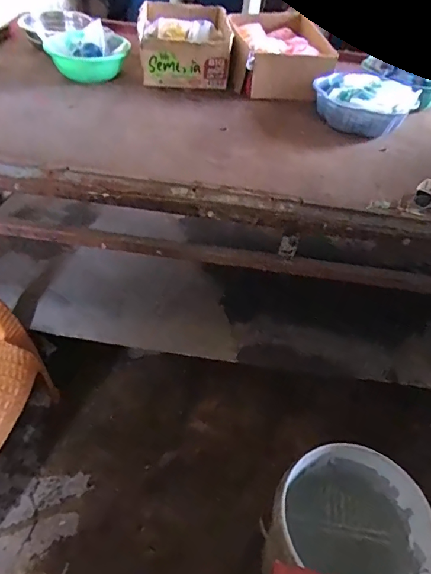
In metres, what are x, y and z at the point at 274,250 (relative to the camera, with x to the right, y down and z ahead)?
(0.128, -0.079, 0.967)

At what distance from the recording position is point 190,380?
1.32m

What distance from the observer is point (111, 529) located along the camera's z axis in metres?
1.15

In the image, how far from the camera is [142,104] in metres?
1.26

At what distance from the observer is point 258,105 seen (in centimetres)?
127.3

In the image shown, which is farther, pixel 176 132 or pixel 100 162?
pixel 176 132

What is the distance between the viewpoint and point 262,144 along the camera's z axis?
1.16 m

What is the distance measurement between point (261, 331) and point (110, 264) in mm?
500

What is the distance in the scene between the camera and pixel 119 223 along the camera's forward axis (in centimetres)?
157.1

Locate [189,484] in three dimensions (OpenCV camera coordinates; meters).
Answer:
(-0.071, 0.545, 1.241)

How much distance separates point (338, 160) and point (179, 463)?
92.0cm

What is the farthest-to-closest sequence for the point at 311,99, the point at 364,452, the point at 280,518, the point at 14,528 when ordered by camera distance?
the point at 311,99 → the point at 14,528 → the point at 364,452 → the point at 280,518

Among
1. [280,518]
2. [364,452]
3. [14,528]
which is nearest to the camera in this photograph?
[280,518]

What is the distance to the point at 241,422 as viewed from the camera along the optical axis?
128.8 centimetres

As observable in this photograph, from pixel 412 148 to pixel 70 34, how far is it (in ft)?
3.31

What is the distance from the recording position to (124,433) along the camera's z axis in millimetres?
1317

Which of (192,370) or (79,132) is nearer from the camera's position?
(79,132)

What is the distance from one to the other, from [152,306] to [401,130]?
0.85 meters

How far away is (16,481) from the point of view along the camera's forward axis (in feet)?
4.13

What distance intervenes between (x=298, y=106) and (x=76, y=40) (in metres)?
0.67

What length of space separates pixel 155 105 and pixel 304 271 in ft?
2.20

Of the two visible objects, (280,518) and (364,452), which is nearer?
(280,518)

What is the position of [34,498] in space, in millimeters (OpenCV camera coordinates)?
(-470, 548, 1164)
